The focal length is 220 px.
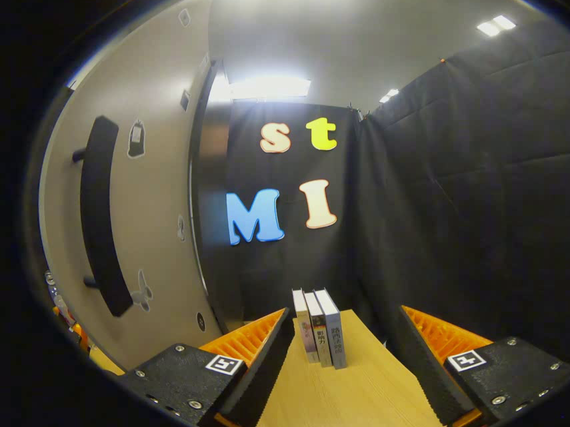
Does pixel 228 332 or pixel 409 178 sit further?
pixel 409 178

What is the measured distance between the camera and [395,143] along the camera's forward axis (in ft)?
3.130

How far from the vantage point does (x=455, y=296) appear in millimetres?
551

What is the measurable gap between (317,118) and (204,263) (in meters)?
1.358

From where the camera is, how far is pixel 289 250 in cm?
108.0

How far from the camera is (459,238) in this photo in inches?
22.22

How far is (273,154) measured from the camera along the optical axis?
4.051 ft

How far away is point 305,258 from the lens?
1080 millimetres

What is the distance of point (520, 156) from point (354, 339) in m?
0.866

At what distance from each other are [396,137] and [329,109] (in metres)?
0.687

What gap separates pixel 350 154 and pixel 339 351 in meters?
1.243

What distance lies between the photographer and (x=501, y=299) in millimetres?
360

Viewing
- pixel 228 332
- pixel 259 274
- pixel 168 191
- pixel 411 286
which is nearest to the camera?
pixel 168 191

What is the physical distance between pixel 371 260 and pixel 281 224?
0.516 meters

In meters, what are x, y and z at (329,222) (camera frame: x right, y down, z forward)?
(0.243, 0.054, 1.147)

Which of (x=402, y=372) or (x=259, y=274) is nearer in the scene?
(x=402, y=372)

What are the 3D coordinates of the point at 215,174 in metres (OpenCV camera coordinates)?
(-0.194, -0.116, 0.555)

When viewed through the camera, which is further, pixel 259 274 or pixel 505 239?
pixel 259 274

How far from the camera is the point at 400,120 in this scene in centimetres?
90.4

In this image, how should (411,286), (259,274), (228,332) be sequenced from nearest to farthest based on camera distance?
(228,332)
(411,286)
(259,274)

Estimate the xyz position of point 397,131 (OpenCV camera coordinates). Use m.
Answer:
(0.564, -0.506, 0.937)

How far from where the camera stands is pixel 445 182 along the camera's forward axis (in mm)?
637

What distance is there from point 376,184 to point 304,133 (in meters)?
0.617
